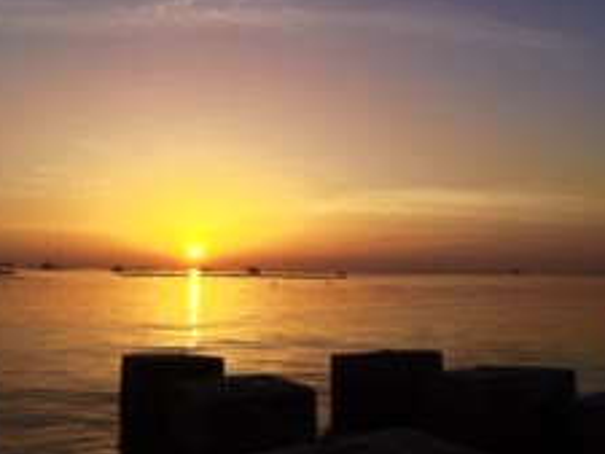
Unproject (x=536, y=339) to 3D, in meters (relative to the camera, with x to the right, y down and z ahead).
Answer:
(7.21, 3.51, 24.72)

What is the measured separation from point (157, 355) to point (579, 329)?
2178 cm

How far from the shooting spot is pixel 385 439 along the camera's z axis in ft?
16.7

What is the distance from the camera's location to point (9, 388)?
16243 mm

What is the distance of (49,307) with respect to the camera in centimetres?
4698

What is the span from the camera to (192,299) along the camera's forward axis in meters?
65.2

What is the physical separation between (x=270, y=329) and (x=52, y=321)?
32.1ft

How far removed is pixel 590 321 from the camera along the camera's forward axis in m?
33.1

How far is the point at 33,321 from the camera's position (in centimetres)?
3546

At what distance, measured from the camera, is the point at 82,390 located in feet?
51.9

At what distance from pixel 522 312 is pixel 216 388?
33618 mm

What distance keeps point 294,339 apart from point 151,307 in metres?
25.1

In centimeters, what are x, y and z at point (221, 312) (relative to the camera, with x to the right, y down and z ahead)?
(-407, 454, 4411)

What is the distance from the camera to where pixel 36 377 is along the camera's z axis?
1782 cm

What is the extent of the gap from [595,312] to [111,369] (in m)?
27.3

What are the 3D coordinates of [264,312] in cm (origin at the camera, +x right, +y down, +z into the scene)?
(-185, 455, 4387)

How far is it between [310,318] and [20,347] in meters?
16.0

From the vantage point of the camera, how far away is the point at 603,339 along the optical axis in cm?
2464
